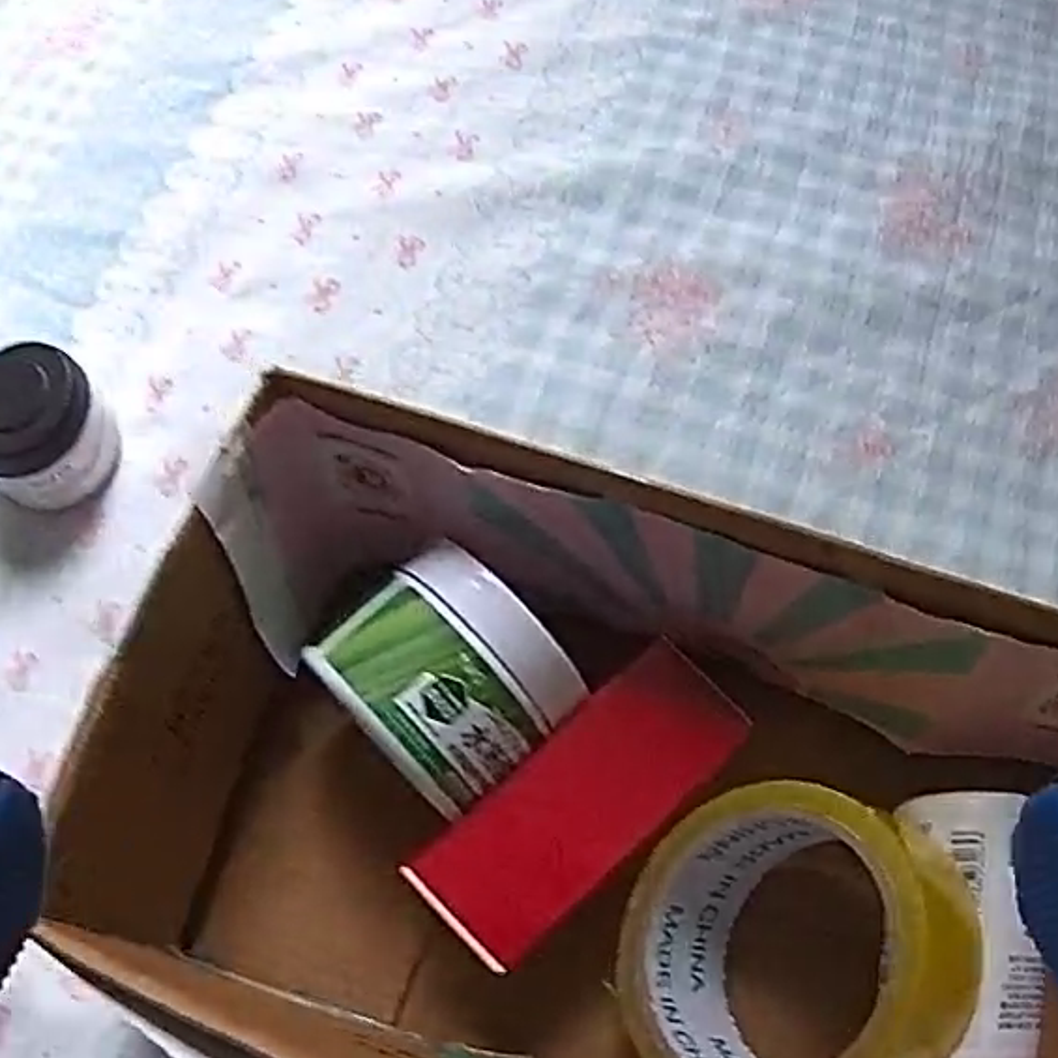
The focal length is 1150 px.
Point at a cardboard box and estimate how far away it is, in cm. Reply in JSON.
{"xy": [146, 729], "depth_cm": 30.2}
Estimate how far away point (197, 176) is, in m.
0.497
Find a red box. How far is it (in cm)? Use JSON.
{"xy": [577, 794], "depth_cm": 32.0}
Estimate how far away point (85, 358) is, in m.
0.457
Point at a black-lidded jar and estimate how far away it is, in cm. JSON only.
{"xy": [42, 427], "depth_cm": 39.1}
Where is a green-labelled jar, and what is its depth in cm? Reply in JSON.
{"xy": [455, 663], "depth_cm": 31.3}
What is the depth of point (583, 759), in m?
0.324
